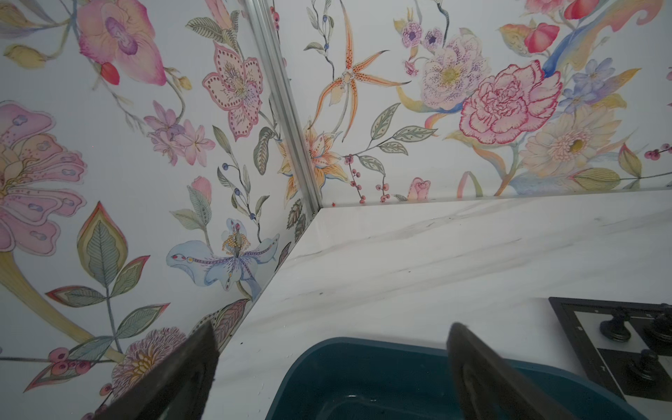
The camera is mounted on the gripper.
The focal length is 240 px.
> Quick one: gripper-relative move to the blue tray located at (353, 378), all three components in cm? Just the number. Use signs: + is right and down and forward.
2.2, 15.8, 7.3
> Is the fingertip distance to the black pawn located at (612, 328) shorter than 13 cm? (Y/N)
N
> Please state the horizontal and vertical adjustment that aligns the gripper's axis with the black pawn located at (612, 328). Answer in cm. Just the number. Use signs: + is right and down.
25.2, 9.9
